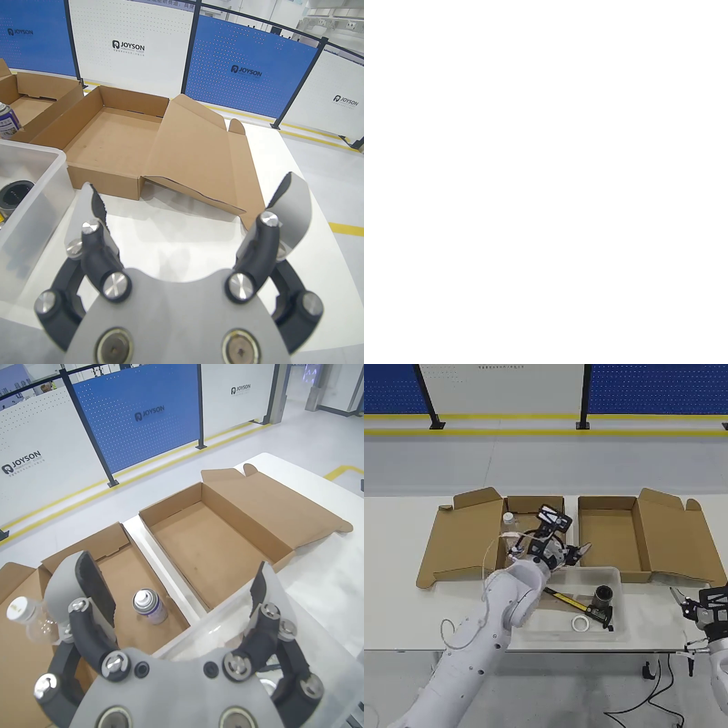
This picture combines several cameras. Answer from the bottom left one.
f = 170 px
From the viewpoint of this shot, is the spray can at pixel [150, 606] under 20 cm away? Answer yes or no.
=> No
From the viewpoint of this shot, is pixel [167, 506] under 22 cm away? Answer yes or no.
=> No
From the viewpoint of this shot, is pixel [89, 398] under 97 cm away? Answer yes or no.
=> No
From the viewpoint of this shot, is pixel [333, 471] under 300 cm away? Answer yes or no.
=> Yes
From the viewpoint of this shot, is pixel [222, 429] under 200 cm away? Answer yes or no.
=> No
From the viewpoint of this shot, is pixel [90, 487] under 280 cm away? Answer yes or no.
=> Yes
